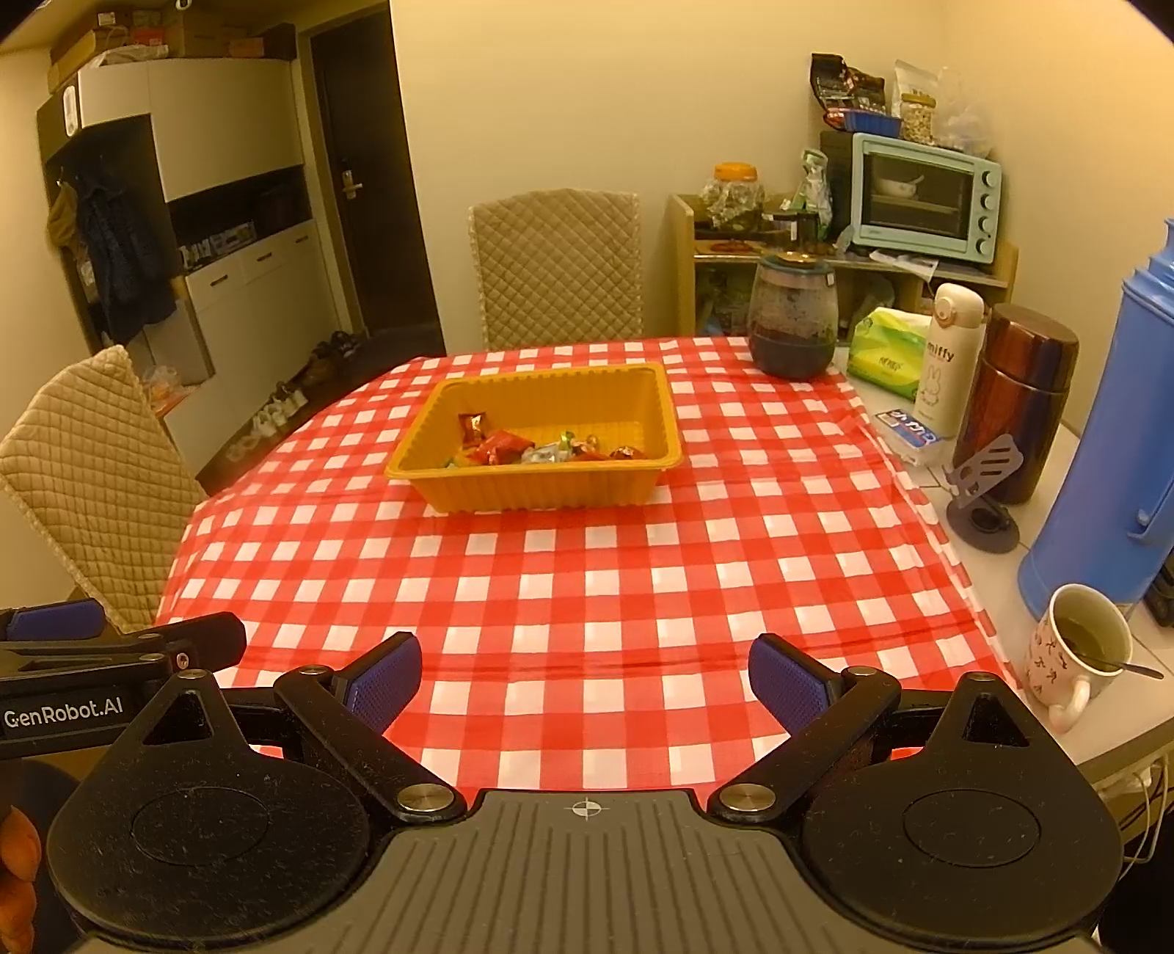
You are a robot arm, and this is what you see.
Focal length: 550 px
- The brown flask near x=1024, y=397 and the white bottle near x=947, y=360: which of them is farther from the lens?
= white bottle
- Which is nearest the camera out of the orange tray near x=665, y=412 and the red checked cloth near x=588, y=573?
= red checked cloth
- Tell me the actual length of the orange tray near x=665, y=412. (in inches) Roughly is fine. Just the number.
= 11
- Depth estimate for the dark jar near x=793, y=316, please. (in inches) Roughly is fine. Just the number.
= 26
